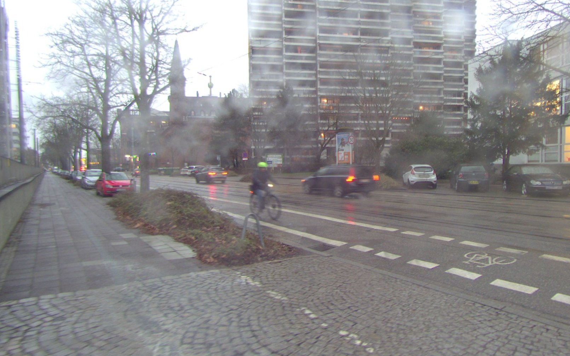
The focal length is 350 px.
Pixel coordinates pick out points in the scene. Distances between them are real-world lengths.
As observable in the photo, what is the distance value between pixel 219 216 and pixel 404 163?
70.9 feet

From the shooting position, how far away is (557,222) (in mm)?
8046

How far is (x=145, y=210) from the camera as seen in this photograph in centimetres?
1013

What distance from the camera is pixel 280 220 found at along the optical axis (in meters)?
9.99

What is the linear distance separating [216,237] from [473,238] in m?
5.44

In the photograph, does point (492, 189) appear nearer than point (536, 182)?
No

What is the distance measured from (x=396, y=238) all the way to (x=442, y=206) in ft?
16.7

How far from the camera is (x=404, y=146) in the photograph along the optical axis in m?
29.9

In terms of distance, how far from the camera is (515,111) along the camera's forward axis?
2008 centimetres

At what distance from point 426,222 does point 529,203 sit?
559 cm

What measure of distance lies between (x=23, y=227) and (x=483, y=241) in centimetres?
1055

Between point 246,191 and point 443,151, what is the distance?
1951 centimetres

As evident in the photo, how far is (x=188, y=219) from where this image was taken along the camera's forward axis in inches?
346

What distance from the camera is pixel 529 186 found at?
48.9ft

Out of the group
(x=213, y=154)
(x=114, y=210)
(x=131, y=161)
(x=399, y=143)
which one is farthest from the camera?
(x=213, y=154)

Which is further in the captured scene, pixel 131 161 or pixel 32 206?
pixel 131 161

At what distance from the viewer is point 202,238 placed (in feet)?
25.4

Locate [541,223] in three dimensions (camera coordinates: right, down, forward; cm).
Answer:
(616, 105, 796)

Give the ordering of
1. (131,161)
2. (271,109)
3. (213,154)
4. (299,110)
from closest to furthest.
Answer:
(131,161), (271,109), (299,110), (213,154)

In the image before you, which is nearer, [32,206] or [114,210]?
[114,210]

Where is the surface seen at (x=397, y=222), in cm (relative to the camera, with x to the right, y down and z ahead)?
(296, 112, 893)

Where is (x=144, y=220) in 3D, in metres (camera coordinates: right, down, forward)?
(-3.69, 1.08, 9.44)

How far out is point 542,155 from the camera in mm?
28095
